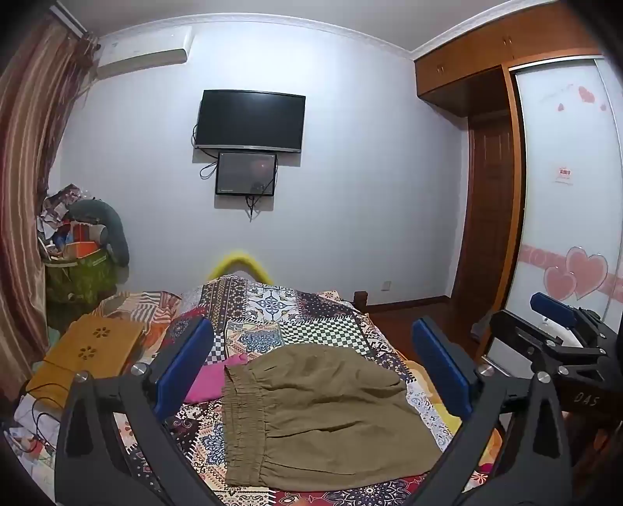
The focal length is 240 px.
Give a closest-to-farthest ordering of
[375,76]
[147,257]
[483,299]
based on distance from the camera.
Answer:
1. [147,257]
2. [375,76]
3. [483,299]

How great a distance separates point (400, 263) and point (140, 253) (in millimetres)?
2164

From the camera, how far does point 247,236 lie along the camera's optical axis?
1.64m

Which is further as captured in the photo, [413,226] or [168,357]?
[413,226]

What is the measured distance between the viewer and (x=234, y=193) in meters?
1.48

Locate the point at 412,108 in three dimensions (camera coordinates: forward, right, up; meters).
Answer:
(1.767, 0.915, 1.298)

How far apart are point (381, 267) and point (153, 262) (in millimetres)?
1846

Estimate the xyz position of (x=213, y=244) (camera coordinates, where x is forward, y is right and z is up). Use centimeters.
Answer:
(157.8, -69.3, 4.5)

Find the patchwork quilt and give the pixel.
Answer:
(311,311)

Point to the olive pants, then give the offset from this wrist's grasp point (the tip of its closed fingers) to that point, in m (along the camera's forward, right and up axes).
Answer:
(315, 416), offset (0.239, 0.005, -0.273)

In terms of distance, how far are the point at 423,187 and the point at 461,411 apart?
7.329ft

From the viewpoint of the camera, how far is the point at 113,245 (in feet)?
4.01

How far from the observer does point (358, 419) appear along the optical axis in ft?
1.17

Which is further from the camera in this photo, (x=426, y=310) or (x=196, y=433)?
(x=426, y=310)

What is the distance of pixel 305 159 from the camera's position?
64.13 inches

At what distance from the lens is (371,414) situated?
396mm

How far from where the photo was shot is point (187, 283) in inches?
61.94

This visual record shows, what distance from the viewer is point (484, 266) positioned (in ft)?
6.02

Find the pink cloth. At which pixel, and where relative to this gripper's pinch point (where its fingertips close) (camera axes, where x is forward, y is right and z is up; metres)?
(210, 380), offset (0.355, -0.250, -0.281)

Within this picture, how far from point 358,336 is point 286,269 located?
110.9cm
